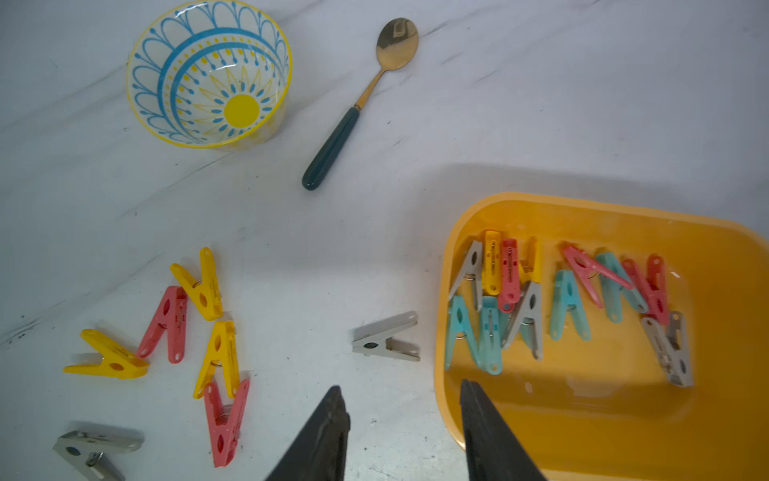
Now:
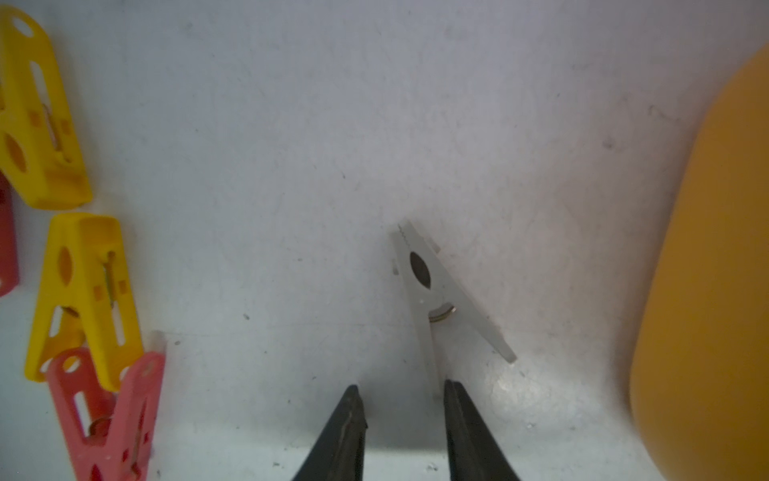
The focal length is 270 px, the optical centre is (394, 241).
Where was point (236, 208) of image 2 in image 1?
[284, 311]
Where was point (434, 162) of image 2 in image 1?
[362, 284]
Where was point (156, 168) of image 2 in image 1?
[251, 298]
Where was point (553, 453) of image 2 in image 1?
[426, 405]
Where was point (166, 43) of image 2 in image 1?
[258, 251]
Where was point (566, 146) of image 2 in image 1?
[409, 273]
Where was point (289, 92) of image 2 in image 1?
[305, 264]
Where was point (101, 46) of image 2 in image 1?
[232, 255]
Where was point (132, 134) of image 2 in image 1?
[242, 286]
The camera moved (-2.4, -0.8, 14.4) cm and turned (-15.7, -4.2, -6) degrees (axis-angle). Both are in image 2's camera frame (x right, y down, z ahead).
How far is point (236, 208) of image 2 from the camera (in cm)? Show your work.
In image 1: (284, 311)
Lens distortion: small
Without the rotation = (284, 311) rotated by (15.7, 4.2, 6) degrees = (306, 225)
Parallax in x = 306 - 236 = 70 px
Pixels from centre = 306 - 394 = -88 px
Depth = (focal length * move right - pixels from centre * move ahead) / parallax = (270 * (-2.4) - (-88) * 14.4) / 70 = (-648 - (-1267.2)) / 70 = 619.2 / 70 = 8.8 cm
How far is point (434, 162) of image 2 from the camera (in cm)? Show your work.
In image 1: (362, 284)
Lens distortion: small
Without the rotation = (362, 284) rotated by (15.7, 4.2, 6) degrees = (382, 207)
Parallax in x = 382 - 434 = -52 px
Pixels from centre = 382 - 394 = -12 px
Depth = (focal length * move right - pixels from centre * move ahead) / parallax = (270 * (-2.4) - (-12) * 14.4) / (-52) = (-648 - (-172.8)) / (-52) = -475.2 / (-52) = 9.1 cm
